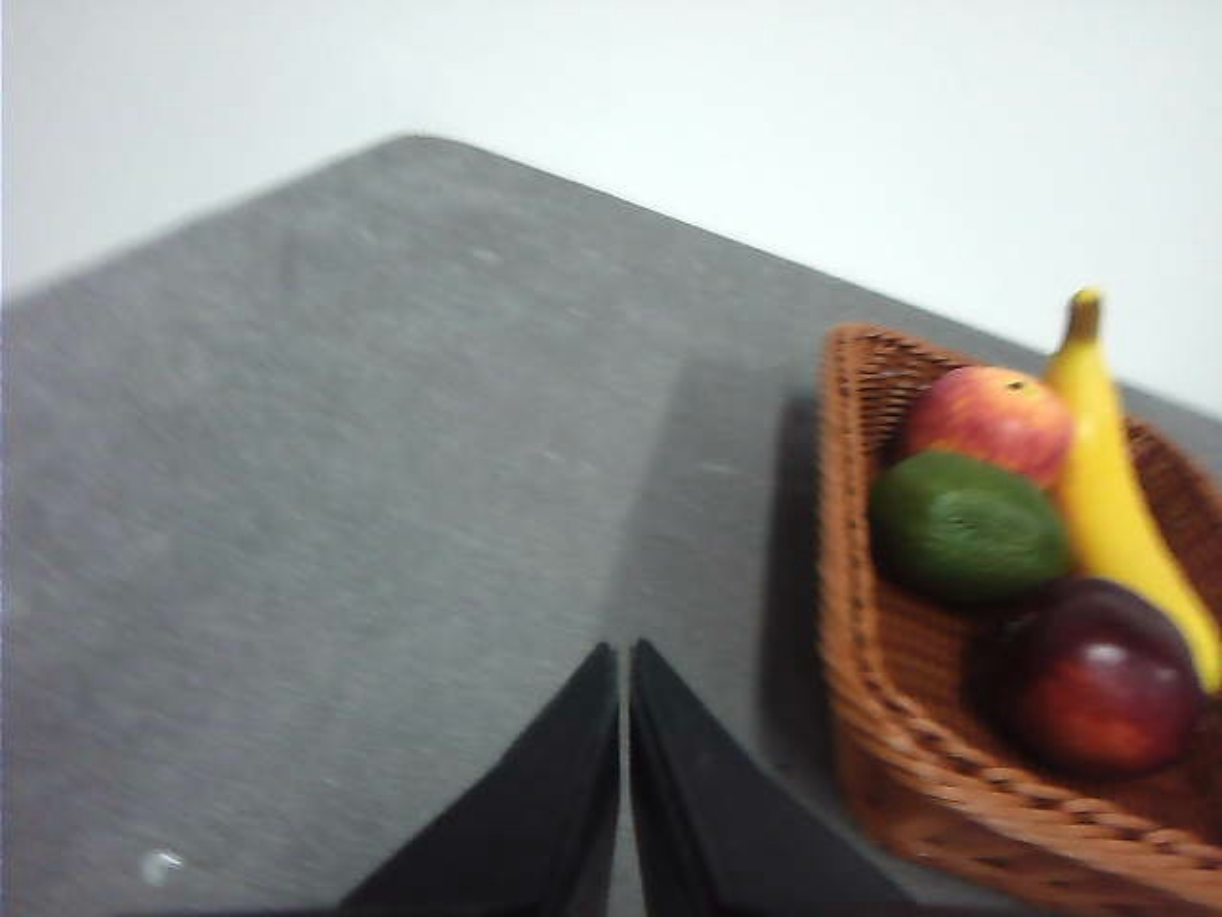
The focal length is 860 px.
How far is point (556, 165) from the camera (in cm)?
77.0
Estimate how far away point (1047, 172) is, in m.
0.705
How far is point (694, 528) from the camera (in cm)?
39.5
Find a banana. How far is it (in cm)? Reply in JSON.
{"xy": [1117, 543], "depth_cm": 36.6}
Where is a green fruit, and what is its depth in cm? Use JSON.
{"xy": [965, 530], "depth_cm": 35.0}
